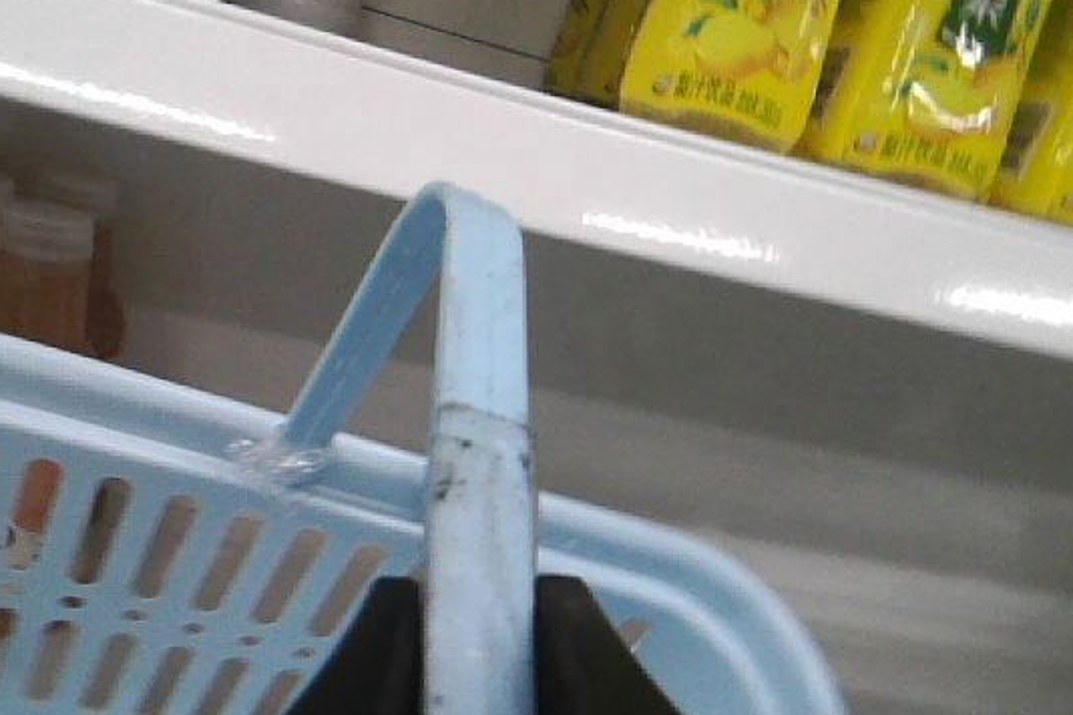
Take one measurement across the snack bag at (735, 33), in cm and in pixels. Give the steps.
True size ~ 5.1 cm
Opposite edges: (650, 10), (823, 58)
Apparent size = sqrt((823 - 650)**2 + (58 - 10)**2) = 180 px
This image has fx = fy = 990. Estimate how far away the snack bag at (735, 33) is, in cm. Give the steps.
Distance = focal length * true size / apparent size = 990 * 5.1 / 180 = 28.1 cm
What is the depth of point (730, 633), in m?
0.280
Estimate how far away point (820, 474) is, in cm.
65.2
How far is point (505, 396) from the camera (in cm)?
11.8
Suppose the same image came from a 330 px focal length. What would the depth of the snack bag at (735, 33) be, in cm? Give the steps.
Distance = focal length * true size / apparent size = 330 * 5.1 / 180 = 9.3 cm
